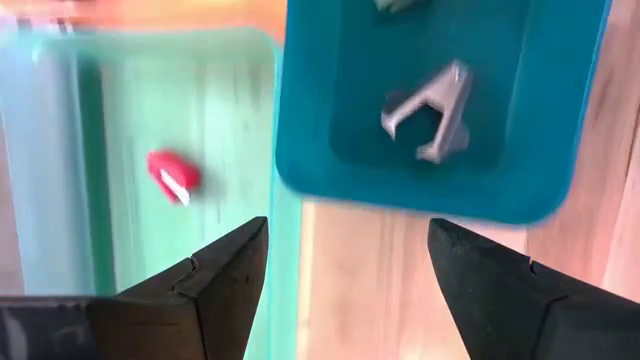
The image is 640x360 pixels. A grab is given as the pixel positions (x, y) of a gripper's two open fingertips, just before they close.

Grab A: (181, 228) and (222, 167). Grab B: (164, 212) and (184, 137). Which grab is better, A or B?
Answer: B

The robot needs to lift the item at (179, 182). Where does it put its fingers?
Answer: [[156, 126], [199, 224]]

